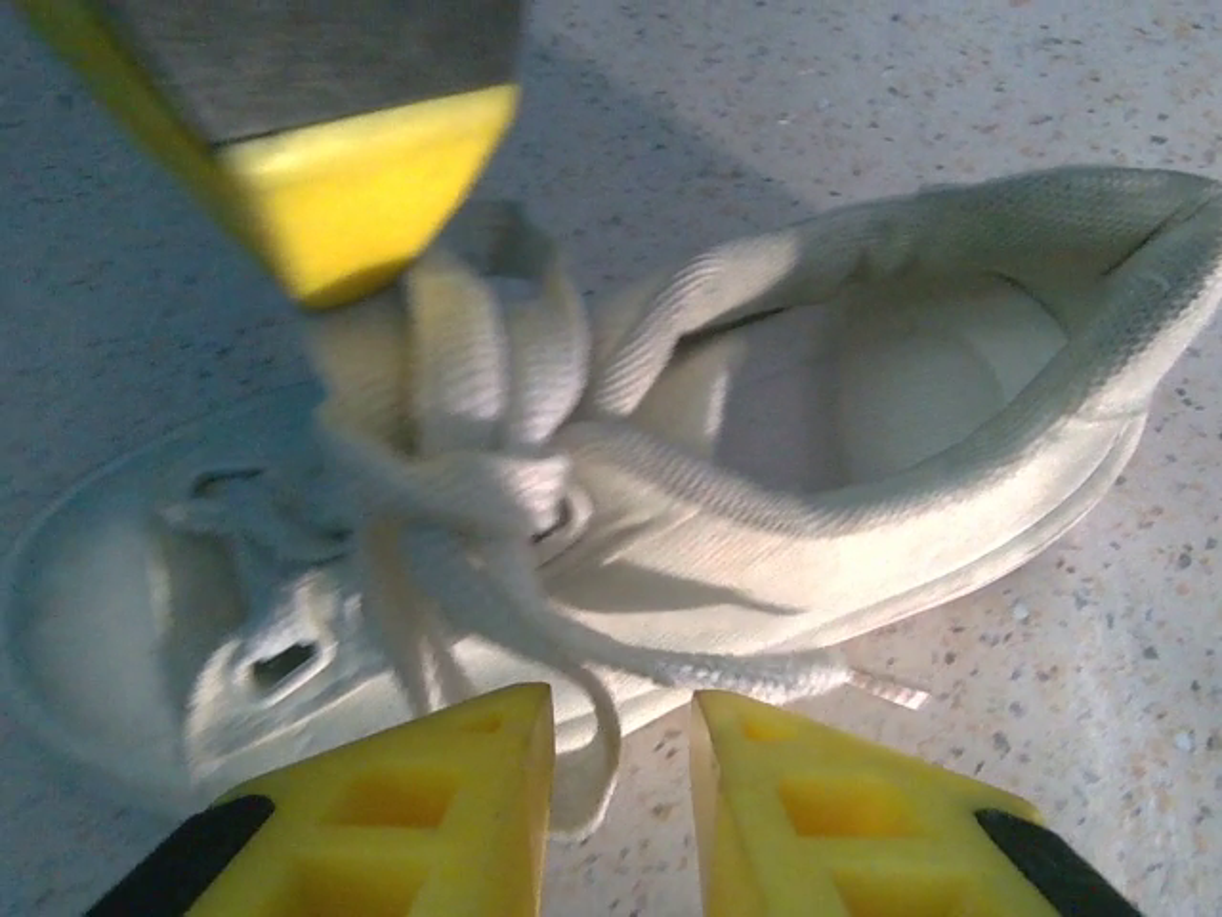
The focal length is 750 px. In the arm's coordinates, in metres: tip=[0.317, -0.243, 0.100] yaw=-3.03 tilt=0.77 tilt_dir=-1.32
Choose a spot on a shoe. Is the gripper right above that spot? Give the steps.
Shoe: pixel (655, 495)
Spot straight below the gripper: (670, 707)
Error right in the image: about 0.004 m
Error up in the image: about 0.030 m
Image right, in the arm's axes = (cos(yaw), sin(yaw)) = (cos(-3.03), sin(-3.03)) = (-0.994, -0.111)
Image up, in the arm's axes = (-sin(yaw), cos(yaw)) = (0.111, -0.994)
Move = error right * image right + error up * image up = 0.004 * (-0.994, -0.111) + 0.030 * (0.111, -0.994) = (-0.001, -0.030) m
Goal = tip + move = (0.317, -0.243) + (-0.001, -0.030) = (0.316, -0.273) m
Distance to move = sqrt((-0.001)^2 + (-0.030)^2) = 0.030 m
Lined up (within 0.02 m)? 0.030 >= 0.02, so no
